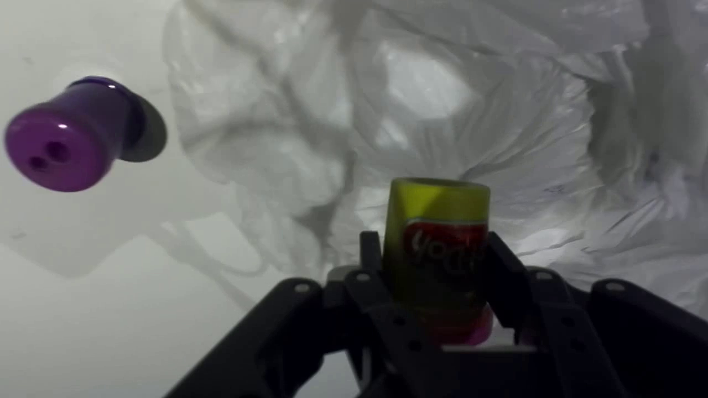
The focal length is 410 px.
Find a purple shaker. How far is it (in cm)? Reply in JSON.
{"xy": [79, 130], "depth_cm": 19.5}
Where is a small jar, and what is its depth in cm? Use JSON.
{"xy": [437, 248], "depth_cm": 14.9}
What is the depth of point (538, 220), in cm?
30.3
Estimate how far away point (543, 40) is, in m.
0.227
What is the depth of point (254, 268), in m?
0.324
